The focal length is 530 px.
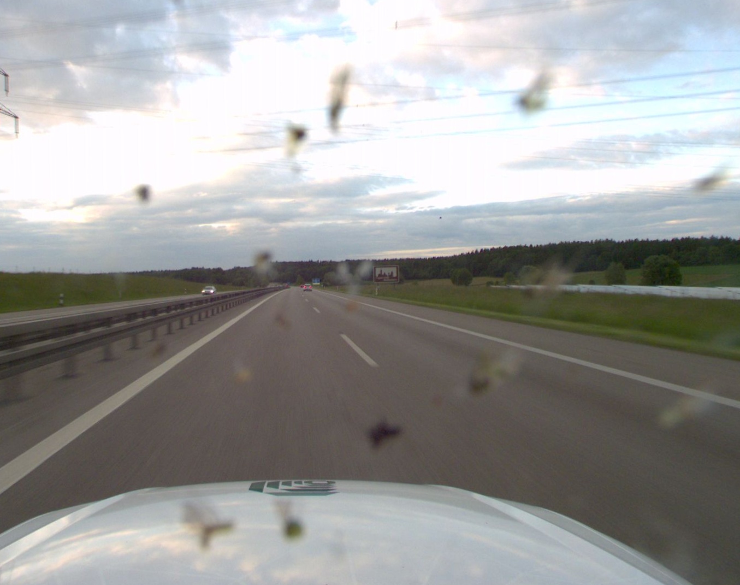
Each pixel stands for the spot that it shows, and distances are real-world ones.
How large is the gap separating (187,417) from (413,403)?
2770 mm

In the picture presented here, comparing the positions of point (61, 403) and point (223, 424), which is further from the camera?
point (61, 403)

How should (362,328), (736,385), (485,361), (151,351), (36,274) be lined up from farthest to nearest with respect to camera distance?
(36,274), (362,328), (151,351), (485,361), (736,385)

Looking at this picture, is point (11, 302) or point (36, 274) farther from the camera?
point (36, 274)

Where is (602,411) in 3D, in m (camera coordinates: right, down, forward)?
(2.59, 1.35, 6.69)

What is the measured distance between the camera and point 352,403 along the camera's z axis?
22.2 ft

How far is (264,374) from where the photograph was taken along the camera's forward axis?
871cm

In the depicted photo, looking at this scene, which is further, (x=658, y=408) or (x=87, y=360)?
(x=87, y=360)

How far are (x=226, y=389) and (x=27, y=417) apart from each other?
102 inches

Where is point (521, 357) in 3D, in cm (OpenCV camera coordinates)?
(289, 127, 1121)

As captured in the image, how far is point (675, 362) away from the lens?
10.9 m

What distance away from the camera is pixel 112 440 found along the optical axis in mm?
4935

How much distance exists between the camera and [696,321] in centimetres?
1593

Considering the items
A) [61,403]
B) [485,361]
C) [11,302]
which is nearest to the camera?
[61,403]

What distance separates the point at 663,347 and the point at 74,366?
41.5 ft

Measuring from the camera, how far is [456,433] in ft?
18.8

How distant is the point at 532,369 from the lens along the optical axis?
969cm

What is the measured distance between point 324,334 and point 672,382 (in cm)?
898

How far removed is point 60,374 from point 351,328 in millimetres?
10188

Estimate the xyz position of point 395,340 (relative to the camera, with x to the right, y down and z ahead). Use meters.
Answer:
(0.53, 1.24, 14.48)

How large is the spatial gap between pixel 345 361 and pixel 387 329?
7122 mm

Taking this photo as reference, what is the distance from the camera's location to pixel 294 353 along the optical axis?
11.6m

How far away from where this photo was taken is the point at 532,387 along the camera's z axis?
8.08 m
